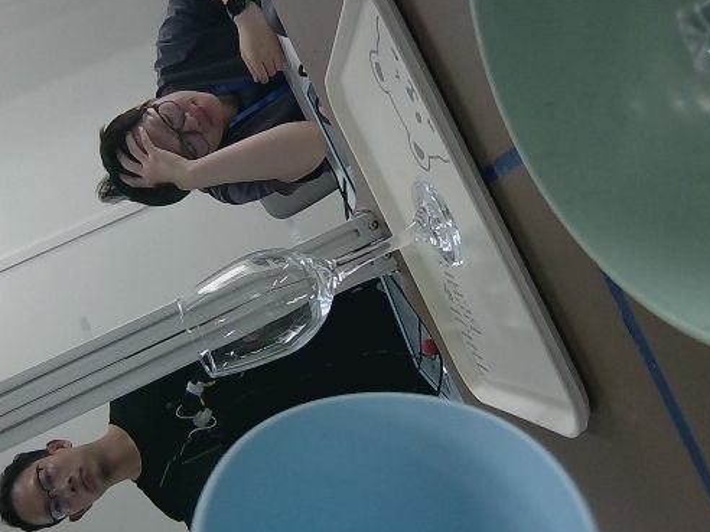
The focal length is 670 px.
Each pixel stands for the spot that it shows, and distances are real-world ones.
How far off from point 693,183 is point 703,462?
17.3cm

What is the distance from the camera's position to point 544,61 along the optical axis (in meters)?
0.194

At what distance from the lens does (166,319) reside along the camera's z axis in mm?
645

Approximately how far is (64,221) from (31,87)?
1.752 feet

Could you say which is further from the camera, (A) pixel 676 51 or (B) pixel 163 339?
(B) pixel 163 339

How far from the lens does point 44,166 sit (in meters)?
2.493

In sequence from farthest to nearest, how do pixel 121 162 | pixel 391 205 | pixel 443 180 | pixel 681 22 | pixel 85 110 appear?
pixel 85 110
pixel 121 162
pixel 391 205
pixel 443 180
pixel 681 22

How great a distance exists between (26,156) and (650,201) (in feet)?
8.795

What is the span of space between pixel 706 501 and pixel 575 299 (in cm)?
11.1

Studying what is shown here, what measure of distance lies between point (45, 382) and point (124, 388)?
73 millimetres

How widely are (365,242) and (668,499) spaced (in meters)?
0.384

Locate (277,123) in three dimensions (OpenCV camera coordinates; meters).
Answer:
(-0.157, -0.290, 1.354)

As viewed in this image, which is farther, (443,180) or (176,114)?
(176,114)

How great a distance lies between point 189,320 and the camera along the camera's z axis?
44.7 cm

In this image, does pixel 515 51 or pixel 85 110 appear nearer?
pixel 515 51

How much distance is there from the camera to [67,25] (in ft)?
8.317

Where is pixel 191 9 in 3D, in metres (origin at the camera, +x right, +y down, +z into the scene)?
(-0.347, -0.544, 1.398)

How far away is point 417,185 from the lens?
50.0 centimetres

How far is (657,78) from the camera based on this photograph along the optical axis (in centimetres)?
19.4

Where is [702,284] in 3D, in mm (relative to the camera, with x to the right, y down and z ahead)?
(89, 5, 174)

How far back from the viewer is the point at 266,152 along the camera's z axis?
1266mm

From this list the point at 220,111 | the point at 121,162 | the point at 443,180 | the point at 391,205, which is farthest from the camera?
the point at 220,111

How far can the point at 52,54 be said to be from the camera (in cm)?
252.4
